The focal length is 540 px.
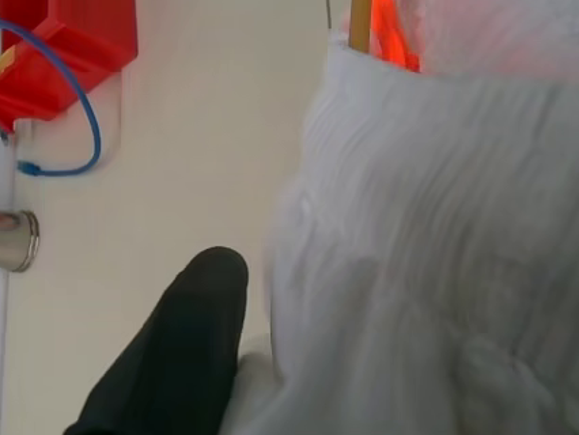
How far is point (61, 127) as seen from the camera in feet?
1.658

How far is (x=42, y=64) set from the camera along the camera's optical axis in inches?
16.73

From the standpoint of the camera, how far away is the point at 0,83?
1.429 feet

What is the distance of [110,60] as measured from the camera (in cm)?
43.7

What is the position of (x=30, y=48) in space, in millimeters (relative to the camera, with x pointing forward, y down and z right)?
(399, -126, -193)

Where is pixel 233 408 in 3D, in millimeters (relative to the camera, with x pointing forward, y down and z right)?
(67, 24, -7)

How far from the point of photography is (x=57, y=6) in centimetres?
38.1

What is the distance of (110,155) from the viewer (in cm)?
44.8

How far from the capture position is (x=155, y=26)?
0.434m

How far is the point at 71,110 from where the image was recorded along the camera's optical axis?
497 mm

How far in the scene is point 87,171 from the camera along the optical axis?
18.34 inches
